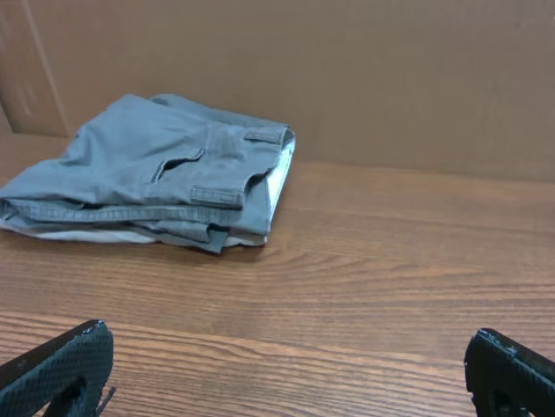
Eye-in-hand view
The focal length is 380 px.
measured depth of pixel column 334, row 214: 0.47 m.
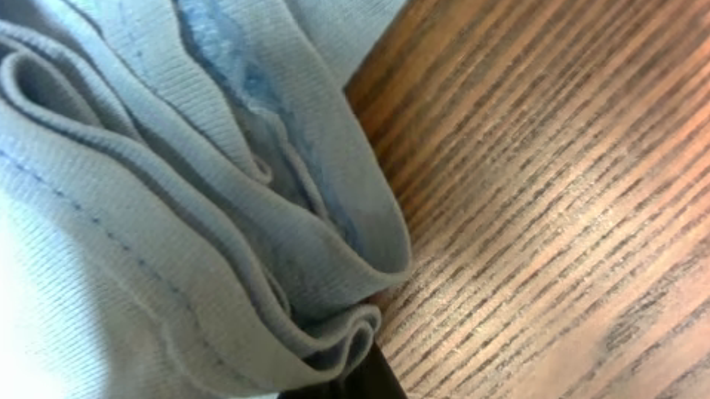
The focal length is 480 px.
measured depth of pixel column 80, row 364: 0.08 m.
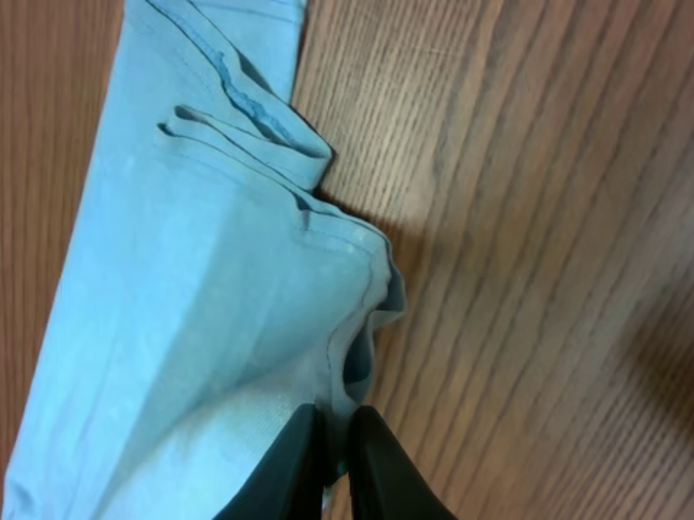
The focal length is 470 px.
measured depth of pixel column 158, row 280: 0.25 m.
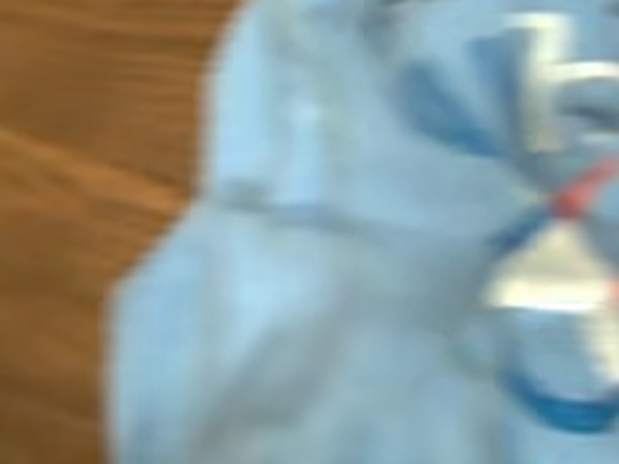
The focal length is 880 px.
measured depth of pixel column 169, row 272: 0.26 m.
